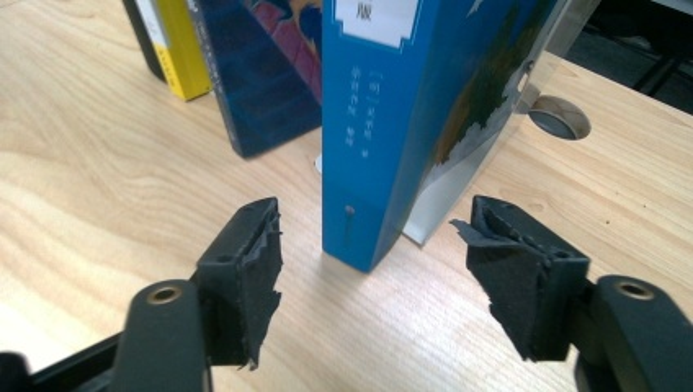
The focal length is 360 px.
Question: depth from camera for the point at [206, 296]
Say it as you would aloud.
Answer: seven centimetres

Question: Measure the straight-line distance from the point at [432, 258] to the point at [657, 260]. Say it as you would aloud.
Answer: fourteen centimetres

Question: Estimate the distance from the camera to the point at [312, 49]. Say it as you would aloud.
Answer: twenty-one centimetres

